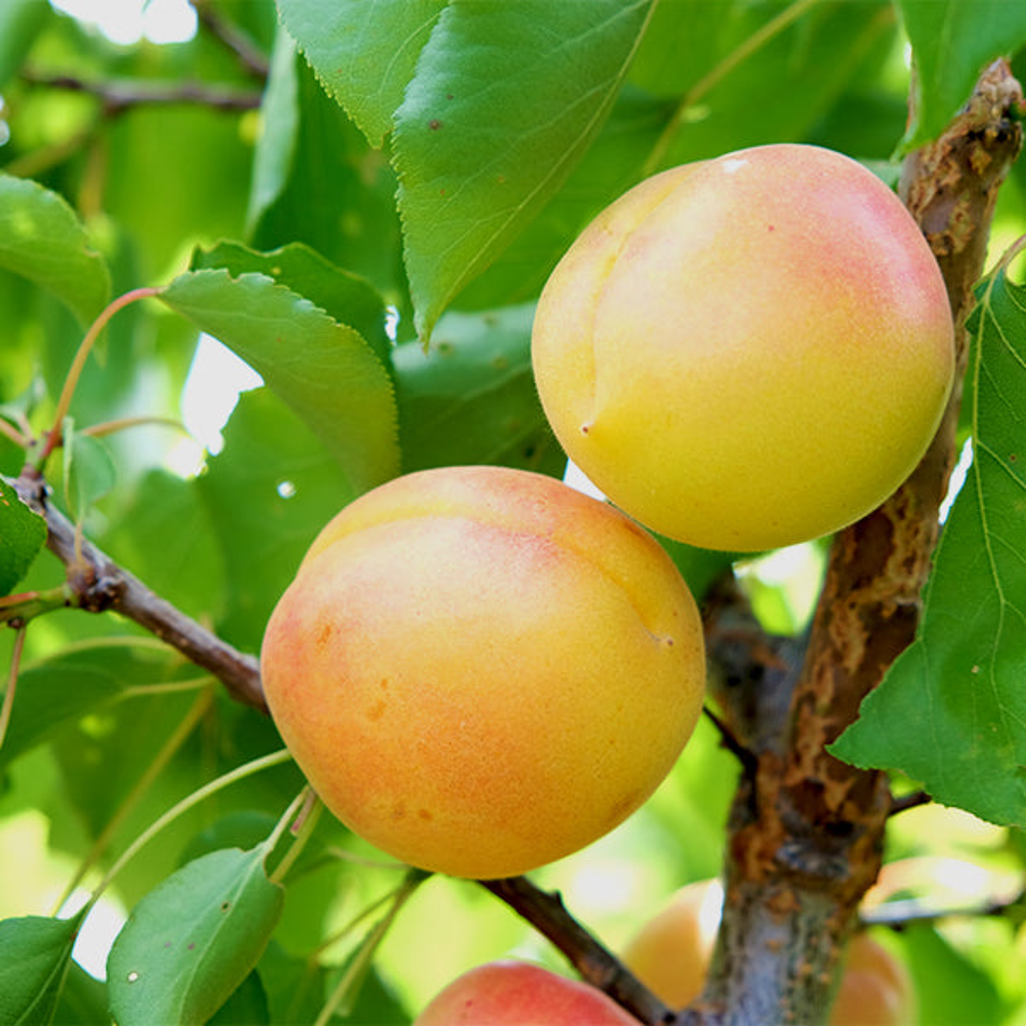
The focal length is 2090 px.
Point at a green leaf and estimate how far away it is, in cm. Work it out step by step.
Position in the image: (265, 508)
Opposite edges: (248, 648), (279, 399)
Size in pixels = √((279 − 248)² + (648 − 399)²) = 251 px
Real size ≈ 3.4 cm
Distance from the camera = focal length × real size ÷ size in pixels = 2090 × 3.4 ÷ 251 = 28.3 cm
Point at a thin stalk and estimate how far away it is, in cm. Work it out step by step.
Position in the image: (141, 789)
Opposite edges: (57, 907), (212, 688)
Size in pixels = √((212 − 57)² + (907 − 688)²) = 268 px
Real size ≈ 3.7 cm
Distance from the camera = focal length × real size ÷ size in pixels = 2090 × 3.7 ÷ 268 = 28.9 cm
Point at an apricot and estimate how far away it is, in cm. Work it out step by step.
Position in the image: (483, 669)
Opposite edges: (264, 669), (701, 669)
Size in pixels = 701 − 264 = 437 px
Real size ≈ 4.5 cm
Distance from the camera = focal length × real size ÷ size in pixels = 2090 × 4.5 ÷ 437 = 21.5 cm
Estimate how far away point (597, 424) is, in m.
0.211
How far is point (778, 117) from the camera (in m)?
0.325
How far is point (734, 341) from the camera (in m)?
0.203
